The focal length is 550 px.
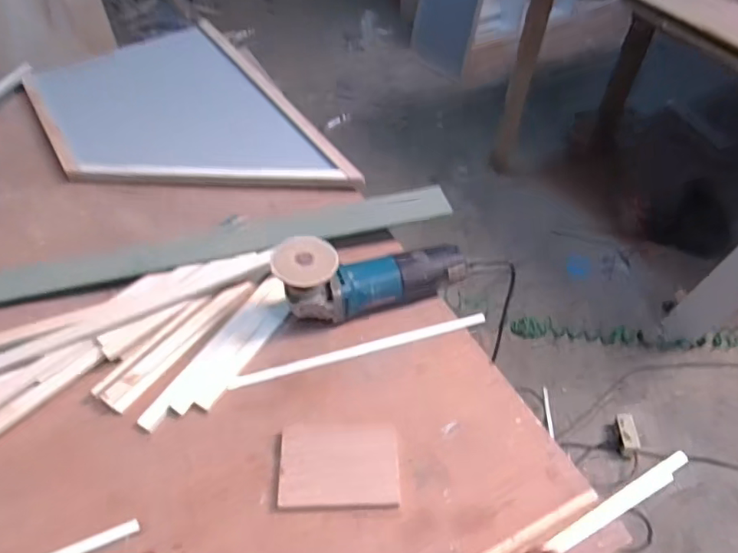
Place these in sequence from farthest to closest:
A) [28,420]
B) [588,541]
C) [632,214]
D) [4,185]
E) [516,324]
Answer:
[632,214] > [516,324] > [4,185] > [28,420] > [588,541]

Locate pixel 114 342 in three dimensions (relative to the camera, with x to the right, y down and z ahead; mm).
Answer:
(-323, 84, 690)

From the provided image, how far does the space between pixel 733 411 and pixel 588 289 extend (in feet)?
1.984

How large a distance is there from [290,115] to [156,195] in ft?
0.953

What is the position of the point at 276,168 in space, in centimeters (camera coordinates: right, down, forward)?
(-16.0, -18.7, 94.0)

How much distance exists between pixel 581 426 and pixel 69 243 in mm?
1421

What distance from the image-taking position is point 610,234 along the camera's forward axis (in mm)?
2094

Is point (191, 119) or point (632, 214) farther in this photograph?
point (632, 214)

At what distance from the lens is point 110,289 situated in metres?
0.767

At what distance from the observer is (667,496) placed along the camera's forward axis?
1460 millimetres

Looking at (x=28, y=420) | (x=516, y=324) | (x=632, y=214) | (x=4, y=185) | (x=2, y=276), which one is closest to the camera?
(x=28, y=420)

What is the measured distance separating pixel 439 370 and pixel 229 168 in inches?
20.50

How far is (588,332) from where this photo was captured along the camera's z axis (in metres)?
1.806

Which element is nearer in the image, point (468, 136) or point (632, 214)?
point (632, 214)

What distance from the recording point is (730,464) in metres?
1.537

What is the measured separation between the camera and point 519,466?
606 millimetres

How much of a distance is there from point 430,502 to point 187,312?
1.266ft

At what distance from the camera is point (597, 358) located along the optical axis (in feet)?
5.700

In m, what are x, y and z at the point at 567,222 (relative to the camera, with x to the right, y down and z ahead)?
(0.789, -0.215, 2.175)

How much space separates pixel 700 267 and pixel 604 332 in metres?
0.446

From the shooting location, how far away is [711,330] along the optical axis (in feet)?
5.760

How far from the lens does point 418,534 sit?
561mm

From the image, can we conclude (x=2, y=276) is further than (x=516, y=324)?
No
